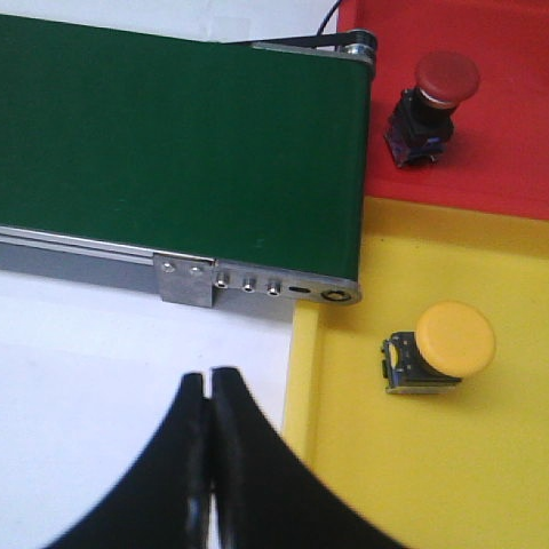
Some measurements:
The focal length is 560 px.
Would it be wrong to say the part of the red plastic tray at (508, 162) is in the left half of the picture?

yes

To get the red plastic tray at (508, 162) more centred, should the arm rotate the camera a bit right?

yes

